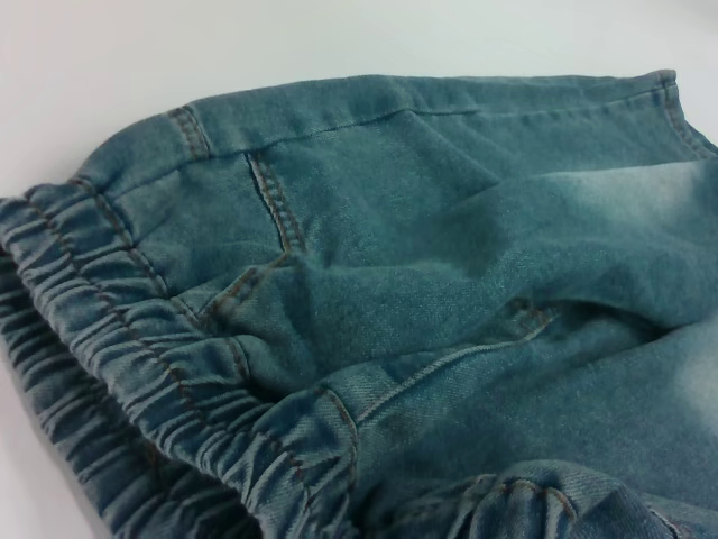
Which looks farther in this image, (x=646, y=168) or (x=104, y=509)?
(x=646, y=168)

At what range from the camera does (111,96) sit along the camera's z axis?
30.4 centimetres

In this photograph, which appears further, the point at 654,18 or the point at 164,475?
the point at 654,18

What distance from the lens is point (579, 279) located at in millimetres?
308

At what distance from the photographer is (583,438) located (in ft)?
0.93

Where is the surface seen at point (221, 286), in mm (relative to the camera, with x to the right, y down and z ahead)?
(-47, 5, 248)

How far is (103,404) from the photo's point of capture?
0.21 meters

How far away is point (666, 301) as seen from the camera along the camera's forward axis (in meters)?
0.34

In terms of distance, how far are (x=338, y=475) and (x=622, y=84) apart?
1.339 ft

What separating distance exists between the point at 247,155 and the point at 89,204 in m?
0.08

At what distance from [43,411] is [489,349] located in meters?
0.16

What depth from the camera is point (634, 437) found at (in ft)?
0.97

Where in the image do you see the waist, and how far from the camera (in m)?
[136, 383], 0.198 m

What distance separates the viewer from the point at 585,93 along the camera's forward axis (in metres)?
0.48

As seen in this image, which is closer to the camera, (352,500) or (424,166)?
(352,500)

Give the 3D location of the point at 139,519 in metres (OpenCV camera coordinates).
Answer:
(-0.060, 0.070, 0.196)

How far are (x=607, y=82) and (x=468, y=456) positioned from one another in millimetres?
349

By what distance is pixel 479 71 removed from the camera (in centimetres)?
45.2
